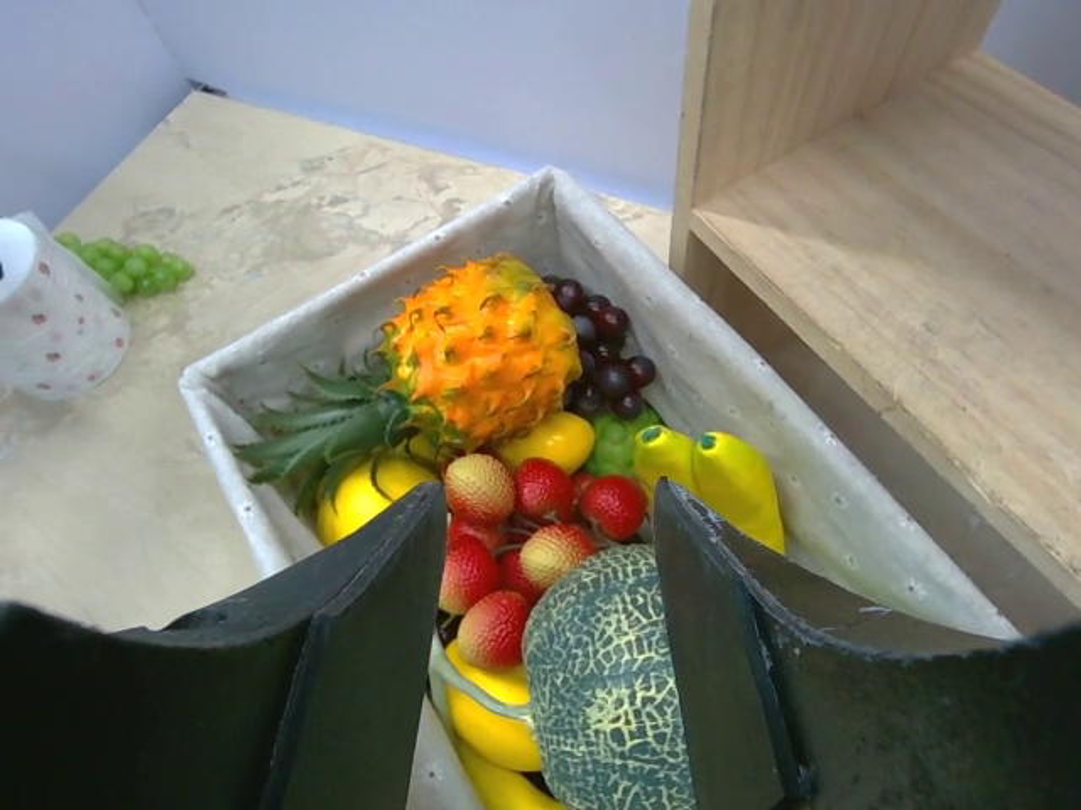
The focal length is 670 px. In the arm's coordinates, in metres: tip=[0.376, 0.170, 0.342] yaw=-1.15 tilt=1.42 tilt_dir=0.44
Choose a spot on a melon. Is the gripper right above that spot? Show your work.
Melon: at (602, 716)
Where the gripper would land: (582, 624)
Offset right in the picture ≈ 0.006 m
Offset up in the picture ≈ -0.032 m
Picture right, in the arm's axes = (cos(yaw), sin(yaw)) = (cos(-1.15), sin(-1.15)) = (0.408, -0.913)
Picture up, in the arm's axes = (-sin(yaw), cos(yaw)) = (0.913, 0.408)
Move = offset right × picture right + offset up × picture up = 0.006 × (0.408, -0.913) + (-0.032) × (0.913, 0.408) = (-0.027, -0.019) m
Goal = tip + move = (0.376, 0.170) + (-0.027, -0.019) = (0.349, 0.151) m
Distance to move = √((-0.027)² + (-0.019)²) = 0.033 m
Lined up (within 0.02 m)? 0.033 ≥ 0.02, so no
